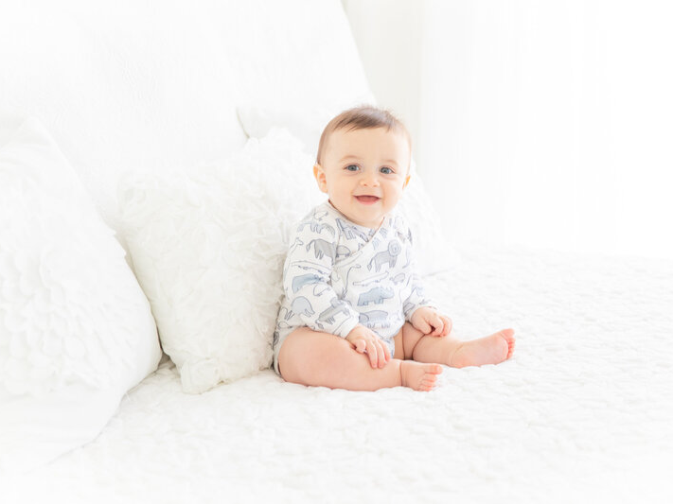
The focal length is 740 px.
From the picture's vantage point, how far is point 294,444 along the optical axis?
0.96 m

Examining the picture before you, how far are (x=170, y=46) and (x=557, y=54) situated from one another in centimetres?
147

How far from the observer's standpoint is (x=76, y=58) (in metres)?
1.34

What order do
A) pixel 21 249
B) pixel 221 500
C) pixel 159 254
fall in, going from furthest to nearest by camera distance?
pixel 159 254
pixel 21 249
pixel 221 500

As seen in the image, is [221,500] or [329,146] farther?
[329,146]

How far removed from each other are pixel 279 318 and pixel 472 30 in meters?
1.68

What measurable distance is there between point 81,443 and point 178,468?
0.16 m

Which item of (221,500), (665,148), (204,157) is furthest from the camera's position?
(665,148)

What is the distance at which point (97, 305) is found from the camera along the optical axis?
42.3 inches

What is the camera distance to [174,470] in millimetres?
924

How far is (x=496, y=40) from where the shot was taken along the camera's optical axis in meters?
2.56

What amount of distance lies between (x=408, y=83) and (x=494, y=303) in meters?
1.47

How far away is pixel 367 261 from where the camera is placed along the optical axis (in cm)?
131

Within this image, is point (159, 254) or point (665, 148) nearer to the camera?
point (159, 254)

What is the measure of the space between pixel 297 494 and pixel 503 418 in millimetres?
311

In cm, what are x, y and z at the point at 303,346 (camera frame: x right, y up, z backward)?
(-5, -15, -120)

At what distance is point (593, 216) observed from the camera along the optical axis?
99.8 inches

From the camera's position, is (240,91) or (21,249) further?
(240,91)

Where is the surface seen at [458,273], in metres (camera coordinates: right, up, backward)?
(0.28, -0.05, -1.69)

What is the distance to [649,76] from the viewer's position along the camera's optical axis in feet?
7.75

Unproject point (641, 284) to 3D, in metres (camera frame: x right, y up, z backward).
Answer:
(0.64, -0.07, -1.54)

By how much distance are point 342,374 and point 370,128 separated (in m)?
0.44

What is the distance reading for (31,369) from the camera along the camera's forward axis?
37.9 inches
